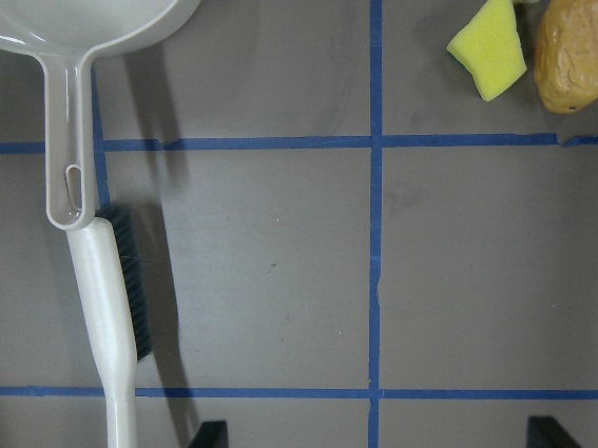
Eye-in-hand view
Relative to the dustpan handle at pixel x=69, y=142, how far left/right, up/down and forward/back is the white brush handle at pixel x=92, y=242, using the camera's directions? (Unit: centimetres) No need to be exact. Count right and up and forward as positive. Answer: [0, -7, 3]
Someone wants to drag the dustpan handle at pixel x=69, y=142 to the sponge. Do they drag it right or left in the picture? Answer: right
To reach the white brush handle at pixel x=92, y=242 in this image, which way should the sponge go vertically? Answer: down
